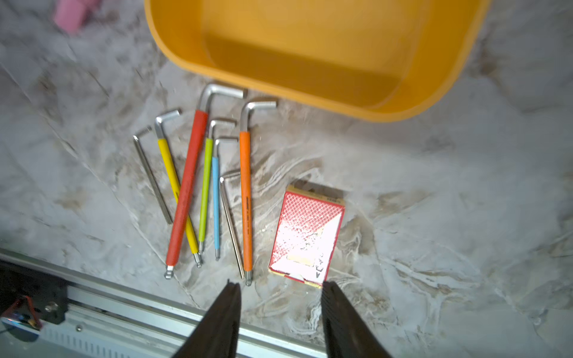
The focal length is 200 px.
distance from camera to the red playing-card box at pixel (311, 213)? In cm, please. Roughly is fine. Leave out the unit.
21
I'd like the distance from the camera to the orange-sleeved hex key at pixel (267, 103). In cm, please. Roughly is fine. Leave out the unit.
22
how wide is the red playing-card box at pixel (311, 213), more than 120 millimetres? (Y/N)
N.
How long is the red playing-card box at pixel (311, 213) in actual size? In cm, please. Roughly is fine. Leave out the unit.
10
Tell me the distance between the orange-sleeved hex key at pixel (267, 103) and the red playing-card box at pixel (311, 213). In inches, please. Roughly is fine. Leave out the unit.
5
